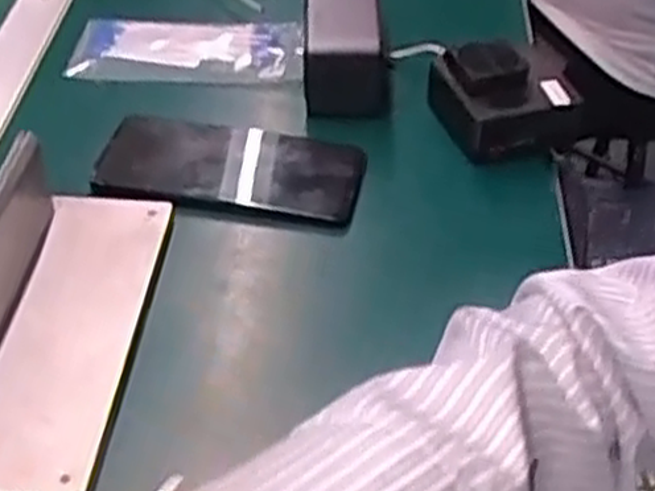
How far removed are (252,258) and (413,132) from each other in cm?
14.3

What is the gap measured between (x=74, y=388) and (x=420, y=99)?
298mm

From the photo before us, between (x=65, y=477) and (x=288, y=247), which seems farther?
(x=288, y=247)

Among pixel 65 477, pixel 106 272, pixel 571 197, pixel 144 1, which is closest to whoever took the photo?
pixel 65 477

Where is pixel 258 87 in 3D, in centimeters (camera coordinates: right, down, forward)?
(-4.6, -10.4, 65.8)

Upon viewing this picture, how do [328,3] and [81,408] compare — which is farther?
[328,3]

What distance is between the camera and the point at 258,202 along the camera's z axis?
0.566m

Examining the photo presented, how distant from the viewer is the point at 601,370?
323 millimetres

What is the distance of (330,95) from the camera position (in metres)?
0.621

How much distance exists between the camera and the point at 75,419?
0.440 meters

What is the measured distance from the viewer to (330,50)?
1.982 ft

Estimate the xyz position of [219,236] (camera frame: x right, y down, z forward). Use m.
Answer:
(-0.059, -0.005, 0.546)

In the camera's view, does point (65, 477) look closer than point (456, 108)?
Yes

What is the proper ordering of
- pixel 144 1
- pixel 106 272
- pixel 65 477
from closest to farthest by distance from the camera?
pixel 65 477 < pixel 106 272 < pixel 144 1

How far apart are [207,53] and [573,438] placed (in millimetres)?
444

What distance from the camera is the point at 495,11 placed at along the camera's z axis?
1.015 m

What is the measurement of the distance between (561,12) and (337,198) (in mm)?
527

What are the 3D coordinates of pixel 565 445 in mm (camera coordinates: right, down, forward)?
(71, 60, 297)

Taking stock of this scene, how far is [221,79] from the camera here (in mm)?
660

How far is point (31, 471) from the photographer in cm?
42.5

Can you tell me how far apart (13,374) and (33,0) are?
36.4 centimetres

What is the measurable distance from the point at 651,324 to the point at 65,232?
1.088 ft

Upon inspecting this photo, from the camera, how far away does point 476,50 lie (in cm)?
60.2
